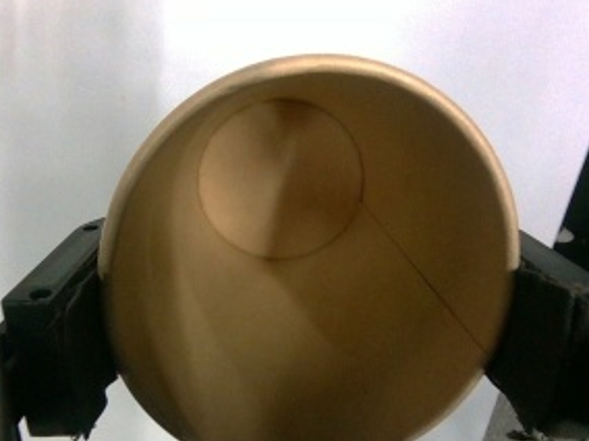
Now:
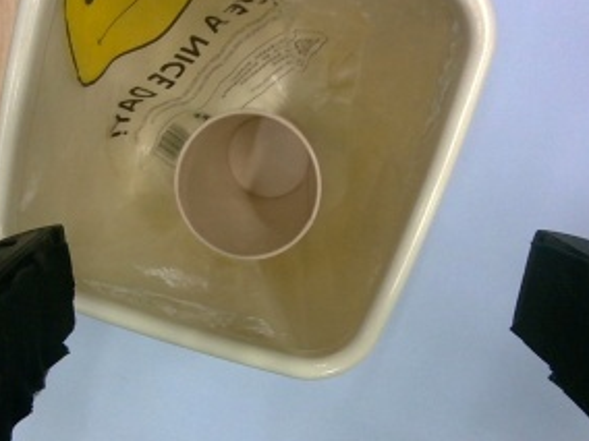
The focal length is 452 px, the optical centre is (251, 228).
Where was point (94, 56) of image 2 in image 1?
out of view
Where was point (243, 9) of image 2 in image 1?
out of view
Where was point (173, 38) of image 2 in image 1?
out of view
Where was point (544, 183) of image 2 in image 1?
out of view
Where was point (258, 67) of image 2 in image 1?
out of view
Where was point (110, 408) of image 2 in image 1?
out of view
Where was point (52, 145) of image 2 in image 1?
out of view
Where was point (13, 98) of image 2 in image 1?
out of view
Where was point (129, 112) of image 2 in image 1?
out of view
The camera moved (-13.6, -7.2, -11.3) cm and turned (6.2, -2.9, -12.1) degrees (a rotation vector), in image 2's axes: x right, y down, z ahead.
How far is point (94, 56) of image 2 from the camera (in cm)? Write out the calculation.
In image 1: out of view, so can't triangulate
Depth by eye ≈ 20.7 cm
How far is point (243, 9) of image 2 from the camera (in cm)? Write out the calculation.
In image 1: out of view, so can't triangulate
Depth by eye ≈ 22.8 cm
